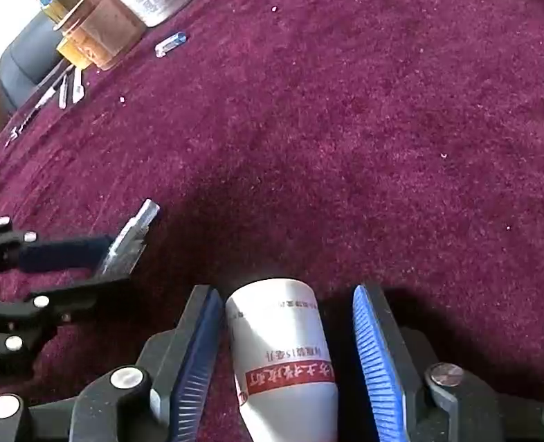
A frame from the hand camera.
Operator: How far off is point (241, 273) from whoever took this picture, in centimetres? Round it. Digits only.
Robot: 16
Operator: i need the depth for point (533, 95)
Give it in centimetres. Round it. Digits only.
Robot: 12
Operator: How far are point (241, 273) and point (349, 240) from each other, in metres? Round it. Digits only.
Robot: 0.05
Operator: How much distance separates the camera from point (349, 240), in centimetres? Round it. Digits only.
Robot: 14
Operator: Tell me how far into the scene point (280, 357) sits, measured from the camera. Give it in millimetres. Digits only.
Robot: 106
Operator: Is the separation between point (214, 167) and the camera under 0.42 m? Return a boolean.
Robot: true
